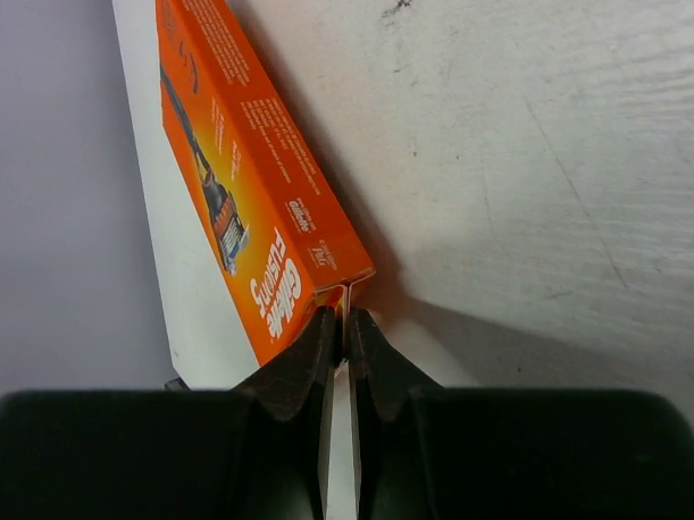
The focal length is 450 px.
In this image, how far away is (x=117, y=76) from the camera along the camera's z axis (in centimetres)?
47.1

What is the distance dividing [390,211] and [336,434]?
4.79 inches

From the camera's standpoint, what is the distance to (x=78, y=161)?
46.6 centimetres

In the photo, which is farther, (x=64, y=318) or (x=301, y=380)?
(x=64, y=318)

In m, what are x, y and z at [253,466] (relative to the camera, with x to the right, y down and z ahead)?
(-0.009, 0.020, 0.043)

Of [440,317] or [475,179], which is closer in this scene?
[475,179]

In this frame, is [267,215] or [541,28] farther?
[267,215]

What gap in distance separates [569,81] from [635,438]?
0.089 meters

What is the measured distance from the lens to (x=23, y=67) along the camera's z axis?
0.425 metres

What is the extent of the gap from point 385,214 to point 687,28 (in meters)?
0.095

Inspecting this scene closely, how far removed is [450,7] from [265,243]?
100 millimetres

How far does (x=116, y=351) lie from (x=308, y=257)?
1.546 feet

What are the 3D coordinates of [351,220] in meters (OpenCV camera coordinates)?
(0.002, -0.015, 0.175)

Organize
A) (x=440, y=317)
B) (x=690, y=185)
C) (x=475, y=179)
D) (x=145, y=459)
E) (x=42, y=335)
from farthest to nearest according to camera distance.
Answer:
(x=42, y=335) → (x=440, y=317) → (x=475, y=179) → (x=690, y=185) → (x=145, y=459)

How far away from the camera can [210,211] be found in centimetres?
22.8

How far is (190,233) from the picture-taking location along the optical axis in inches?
14.26

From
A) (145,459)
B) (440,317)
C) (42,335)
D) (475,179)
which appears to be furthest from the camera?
(42,335)

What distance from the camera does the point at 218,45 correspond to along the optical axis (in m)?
0.185

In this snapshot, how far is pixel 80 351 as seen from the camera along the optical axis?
50.2 cm

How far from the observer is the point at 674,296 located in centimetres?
8.9

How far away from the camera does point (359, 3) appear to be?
0.481 ft

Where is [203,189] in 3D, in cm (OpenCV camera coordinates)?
(-7.3, -3.6, 22.8)

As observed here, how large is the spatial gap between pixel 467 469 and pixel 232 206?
178 mm
